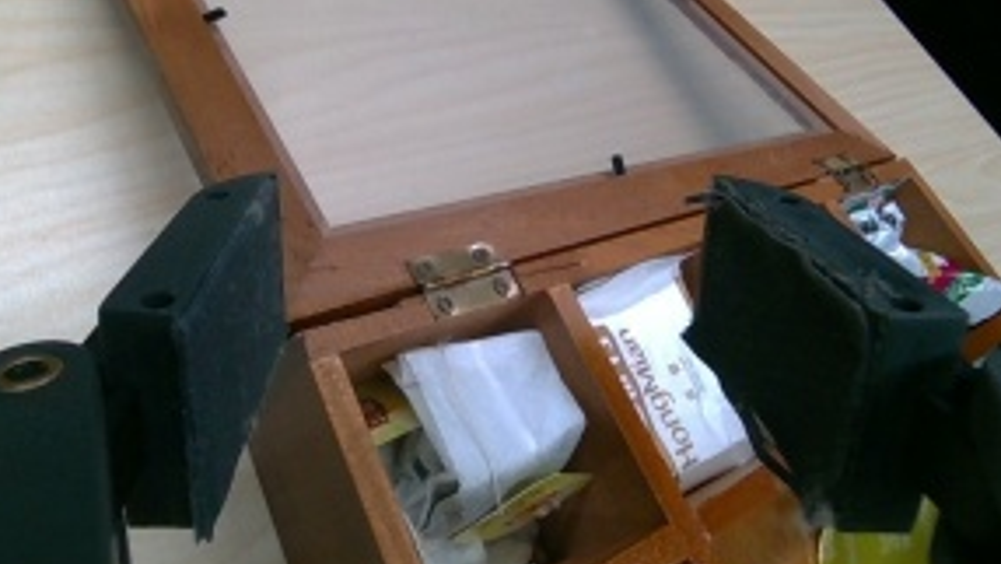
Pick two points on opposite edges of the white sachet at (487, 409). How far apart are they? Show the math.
True size ≈ 3.4 cm
Edges: (473, 340), (506, 494)
Size in pixels = √((506 - 473)² + (494 - 340)²) = 157 px
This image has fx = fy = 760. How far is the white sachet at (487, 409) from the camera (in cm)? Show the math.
Depth = focal length · true size / size in pixels = 760 · 3.4 / 157 = 16.5 cm
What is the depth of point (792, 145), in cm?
27.1
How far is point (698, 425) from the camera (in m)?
0.20
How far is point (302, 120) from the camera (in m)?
0.24
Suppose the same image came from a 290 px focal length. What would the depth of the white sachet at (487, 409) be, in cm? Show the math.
Depth = focal length · true size / size in pixels = 290 · 3.4 / 157 = 6.3 cm
